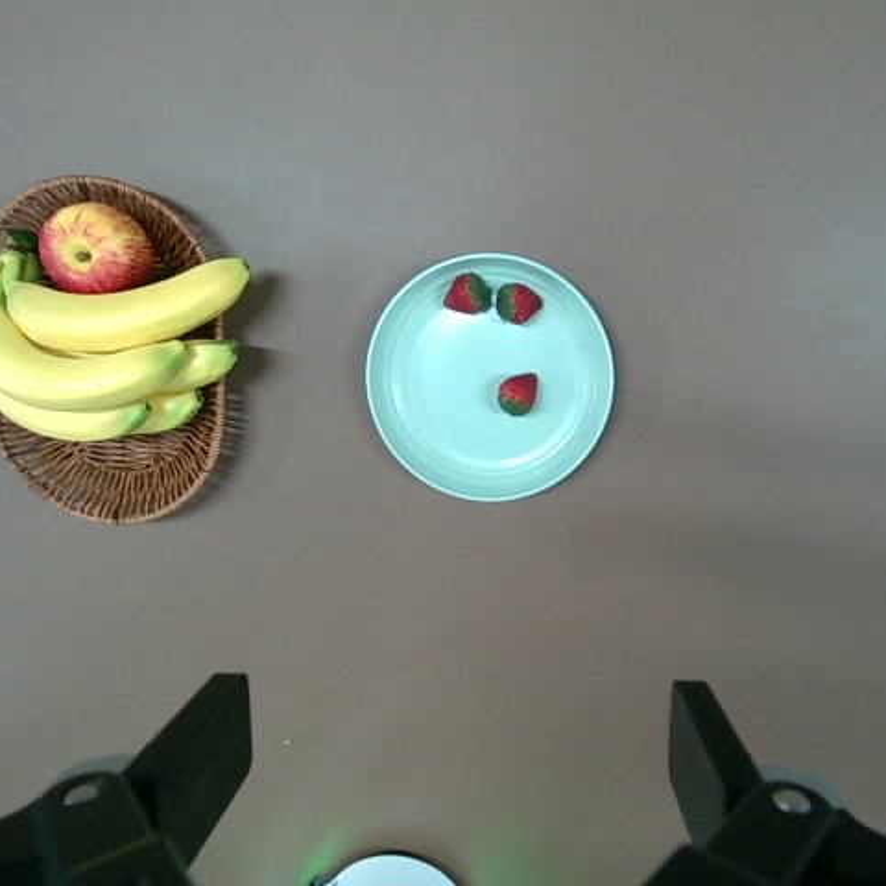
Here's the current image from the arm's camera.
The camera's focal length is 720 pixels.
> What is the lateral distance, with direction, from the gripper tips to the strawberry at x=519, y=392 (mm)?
20 mm to the right
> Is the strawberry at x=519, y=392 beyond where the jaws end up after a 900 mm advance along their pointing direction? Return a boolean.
false
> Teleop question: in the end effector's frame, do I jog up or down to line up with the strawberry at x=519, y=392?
up
